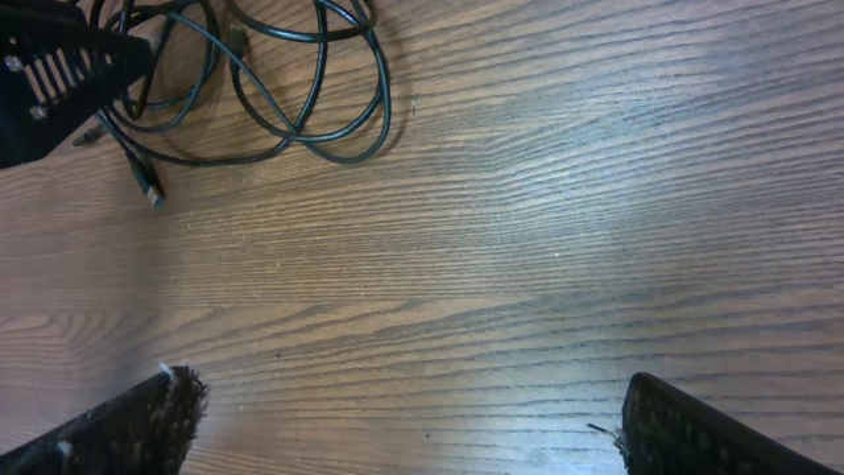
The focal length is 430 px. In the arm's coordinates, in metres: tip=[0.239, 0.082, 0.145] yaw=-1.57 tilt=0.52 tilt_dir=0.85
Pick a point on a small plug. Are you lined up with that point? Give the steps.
Small plug: at (89, 137)
Going straight down, the gripper lands at: (531, 275)
Offset right in the picture ≈ -0.408 m
Offset up in the picture ≈ 0.097 m
Picture right, in the arm's axes = (cos(yaw), sin(yaw)) = (cos(-1.57), sin(-1.57)) = (0.001, -1.000)
Picture up, in the arm's axes = (-sin(yaw), cos(yaw)) = (1.000, 0.001)
Move = offset right × picture right + offset up × picture up = -0.408 × (0.001, -1.000) + 0.097 × (1.000, 0.001) = (0.097, 0.408) m
New position = tip + move = (0.239, 0.082) + (0.097, 0.408) = (0.336, 0.490) m
Distance to move = √(0.097² + 0.408²) = 0.419 m
Lined up (within 0.02 m)? 0.419 ≥ 0.02, so no
